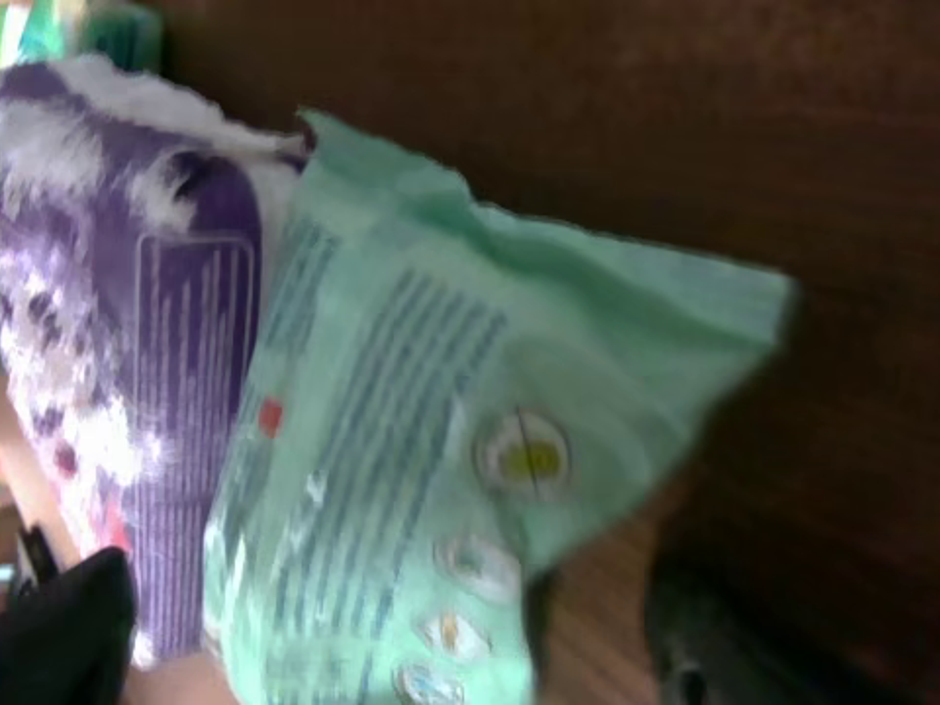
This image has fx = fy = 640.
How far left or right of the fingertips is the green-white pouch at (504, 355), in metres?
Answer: 0.014 m to the right.
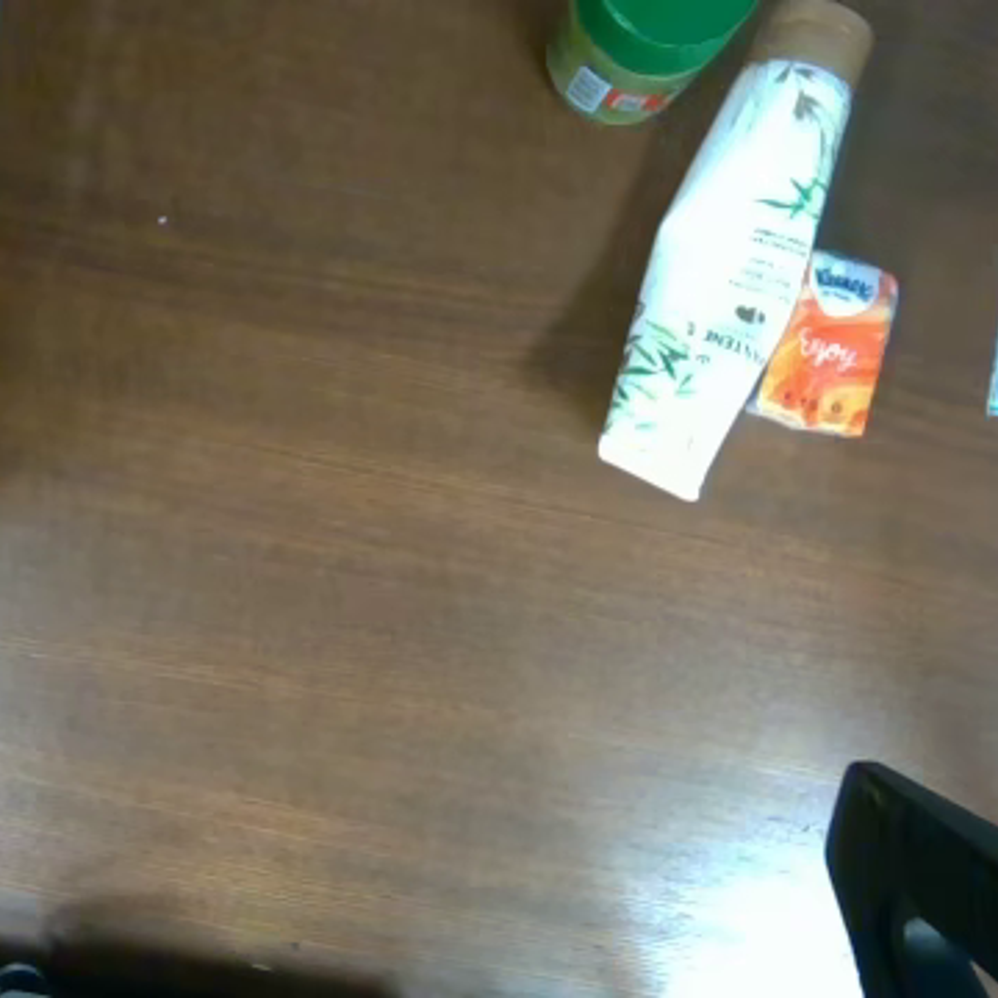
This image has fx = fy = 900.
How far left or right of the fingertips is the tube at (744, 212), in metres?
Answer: 0.150 m to the right.
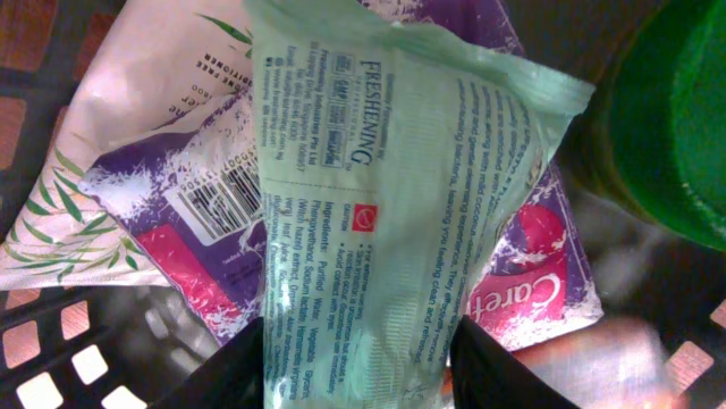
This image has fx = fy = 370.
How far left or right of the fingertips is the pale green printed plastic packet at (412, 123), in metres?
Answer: 0.011 m to the right.
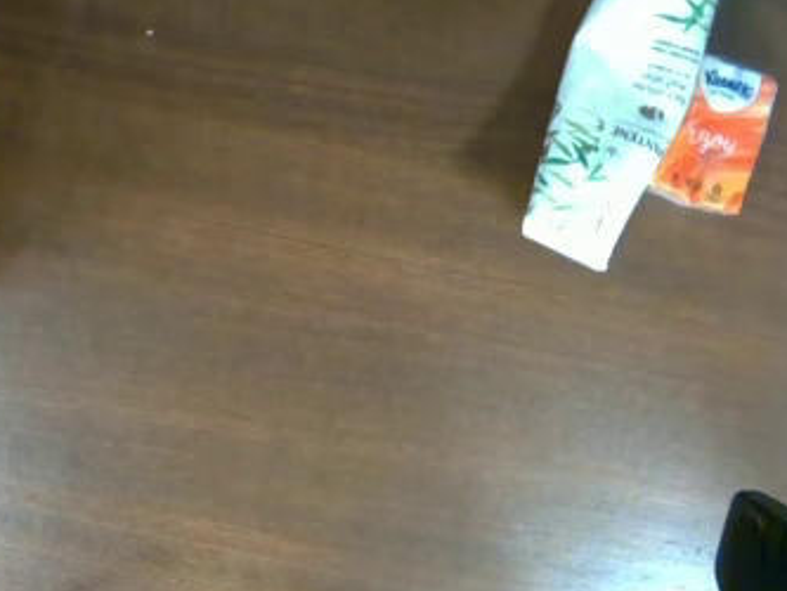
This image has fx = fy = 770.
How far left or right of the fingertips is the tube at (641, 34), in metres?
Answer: 0.148 m to the right.
